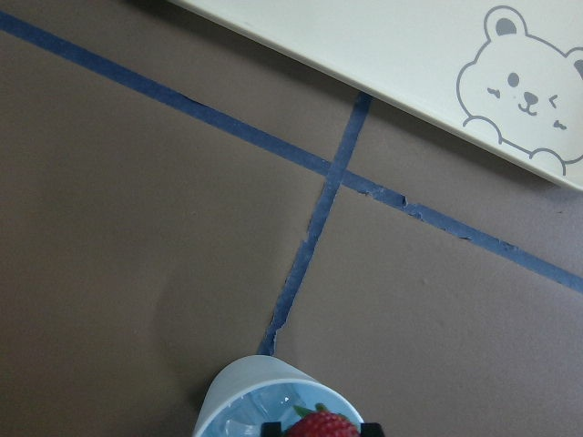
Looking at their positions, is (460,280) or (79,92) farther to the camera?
(460,280)

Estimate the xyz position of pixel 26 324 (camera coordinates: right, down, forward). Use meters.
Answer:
(-0.139, 0.055, 0.222)

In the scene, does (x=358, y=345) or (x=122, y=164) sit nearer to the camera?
(x=122, y=164)

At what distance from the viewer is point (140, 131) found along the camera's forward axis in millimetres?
241

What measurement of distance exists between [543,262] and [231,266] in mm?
211

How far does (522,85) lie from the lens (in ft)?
0.969

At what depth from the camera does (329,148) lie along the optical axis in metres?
0.263

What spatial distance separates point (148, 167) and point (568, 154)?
284 mm

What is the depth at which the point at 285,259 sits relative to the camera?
25.3 centimetres

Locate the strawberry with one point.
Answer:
[321,425]

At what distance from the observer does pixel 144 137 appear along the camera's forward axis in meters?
0.241

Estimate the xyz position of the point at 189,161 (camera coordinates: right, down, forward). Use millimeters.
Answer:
(-60, -34, 245)

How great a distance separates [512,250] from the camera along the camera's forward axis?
28.5cm

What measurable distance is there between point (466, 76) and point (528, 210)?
0.330ft

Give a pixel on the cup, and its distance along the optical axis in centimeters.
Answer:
(225, 401), 17.1 centimeters

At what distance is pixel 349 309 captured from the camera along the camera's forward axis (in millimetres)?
259

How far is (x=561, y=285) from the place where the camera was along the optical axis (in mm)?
291

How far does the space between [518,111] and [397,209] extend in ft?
0.379

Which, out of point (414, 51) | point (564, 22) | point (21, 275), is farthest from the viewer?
point (564, 22)
